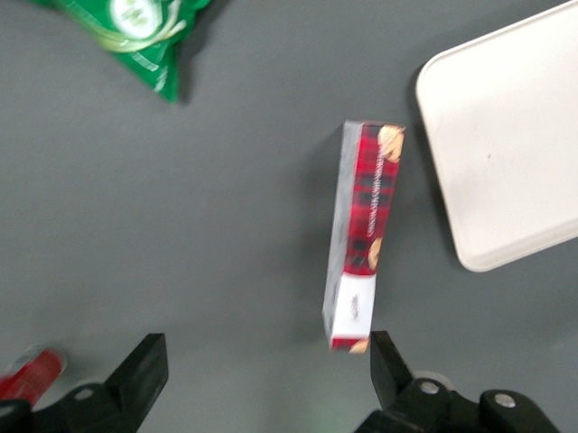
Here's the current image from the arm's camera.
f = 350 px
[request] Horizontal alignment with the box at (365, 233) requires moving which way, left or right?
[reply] Right
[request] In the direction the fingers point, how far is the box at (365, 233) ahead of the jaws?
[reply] 16.7 centimetres
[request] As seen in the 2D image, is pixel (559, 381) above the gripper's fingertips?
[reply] No
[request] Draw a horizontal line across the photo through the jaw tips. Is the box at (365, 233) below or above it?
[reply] Above
